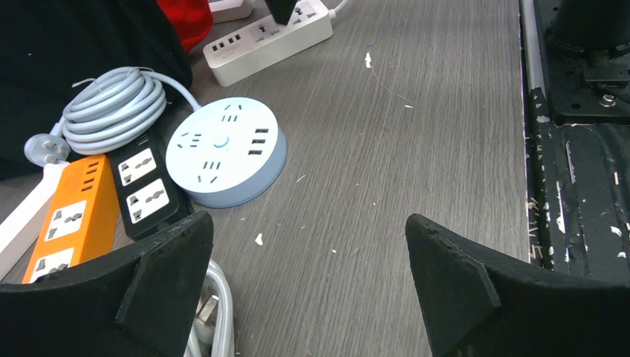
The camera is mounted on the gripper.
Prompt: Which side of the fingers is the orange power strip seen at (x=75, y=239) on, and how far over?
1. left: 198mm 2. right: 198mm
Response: 1

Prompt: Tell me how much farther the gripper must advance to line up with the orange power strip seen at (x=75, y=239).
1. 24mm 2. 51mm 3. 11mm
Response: 2

